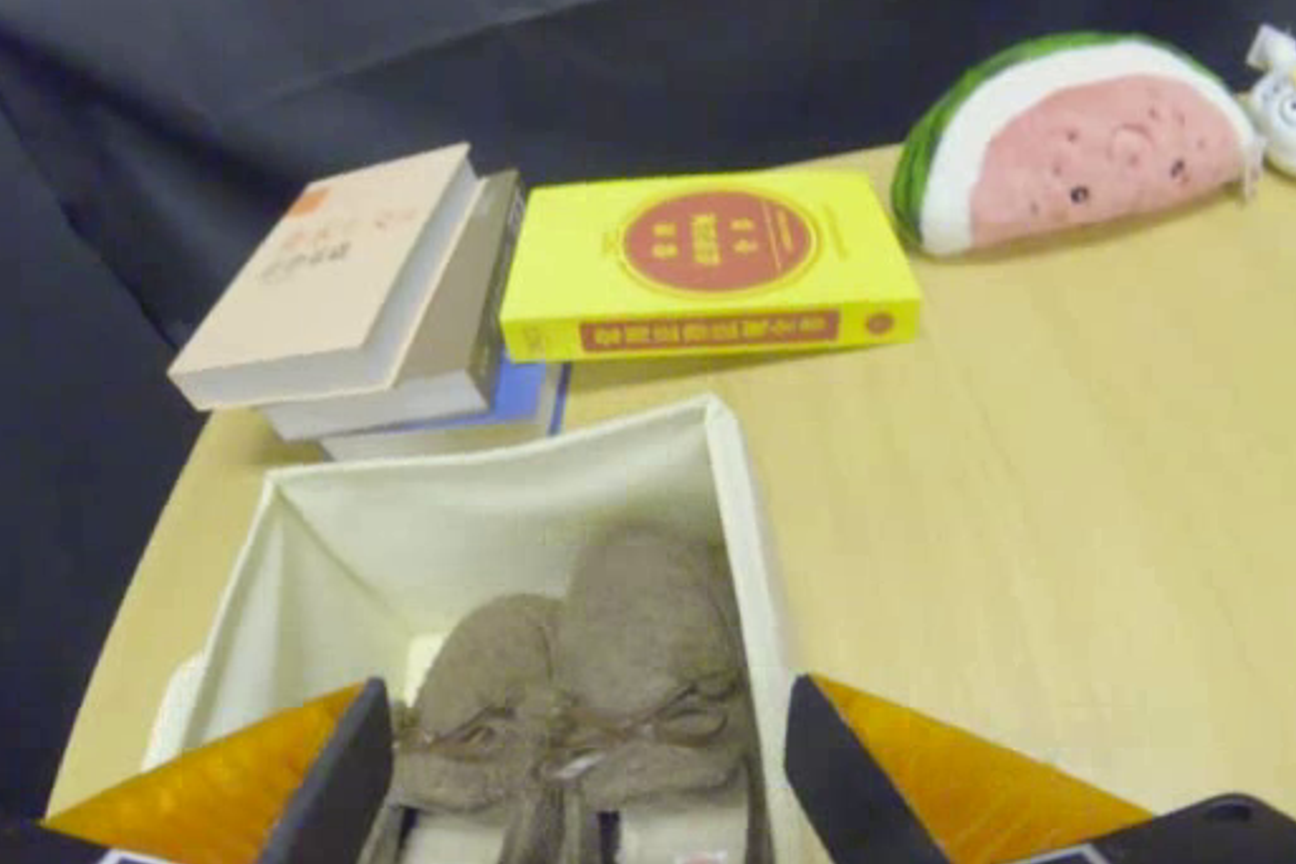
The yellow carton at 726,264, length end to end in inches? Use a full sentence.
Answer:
In real life, the yellow carton at 726,264 is about 10.2 in long.
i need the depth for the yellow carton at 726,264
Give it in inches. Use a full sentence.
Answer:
In camera coordinates, the yellow carton at 726,264 has a depth of 20.4 in.
